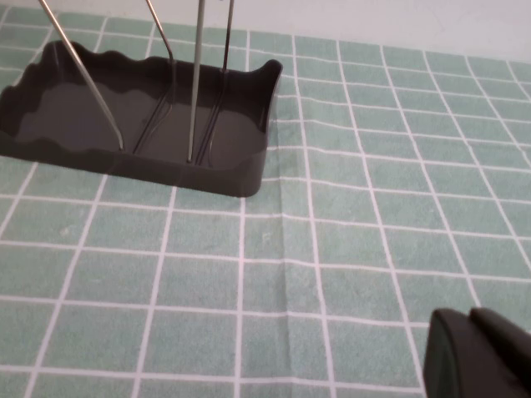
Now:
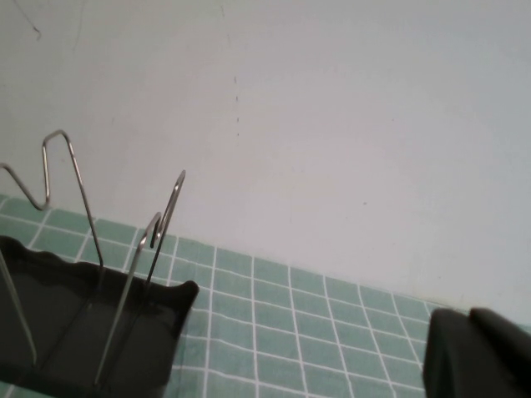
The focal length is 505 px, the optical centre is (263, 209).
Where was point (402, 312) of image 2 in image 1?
[521, 78]
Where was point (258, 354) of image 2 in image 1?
[359, 130]
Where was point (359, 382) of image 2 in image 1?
[481, 146]
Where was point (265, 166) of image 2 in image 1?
out of view
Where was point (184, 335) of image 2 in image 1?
[274, 120]
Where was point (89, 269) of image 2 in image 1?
[160, 64]
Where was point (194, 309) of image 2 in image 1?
[279, 95]
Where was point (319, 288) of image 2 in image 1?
[419, 63]
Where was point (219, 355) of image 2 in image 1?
[317, 134]
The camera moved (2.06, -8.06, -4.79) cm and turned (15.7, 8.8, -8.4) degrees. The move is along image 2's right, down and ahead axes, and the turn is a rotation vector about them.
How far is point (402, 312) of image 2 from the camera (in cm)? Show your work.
Match in image 1: (521, 78)
Lens distortion: small
With the camera's turn undone = (521, 78) rotated by (-15.7, -8.8, 8.4) degrees = (430, 253)
Disparity in y = 253 − 312 = -59 px
Pixels from centre = 253 − 209 = 44 px
Depth = (focal length × move down − pixels from centre × move ahead) / disparity = (505 × (-8.06) − 44 × (-4.79)) / (-59) = (-4070.3 − (-210.76)) / (-59) = -3859.54 / (-59) = 65.4 cm
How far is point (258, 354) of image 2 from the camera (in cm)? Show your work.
Match in image 1: (359, 130)
Lens distortion: small
With the camera's turn undone = (359, 130) rotated by (-15.7, -8.8, 8.4) degrees = (280, 278)
Disparity in y = 278 − 354 = -76 px
Pixels from centre = 278 − 209 = 69 px
Depth = (focal length × move down − pixels from centre × move ahead) / disparity = (505 × (-8.06) − 69 × (-4.79)) / (-76) = (-4070.3 − (-330.51)) / (-76) = -3739.79 / (-76) = 49.2 cm
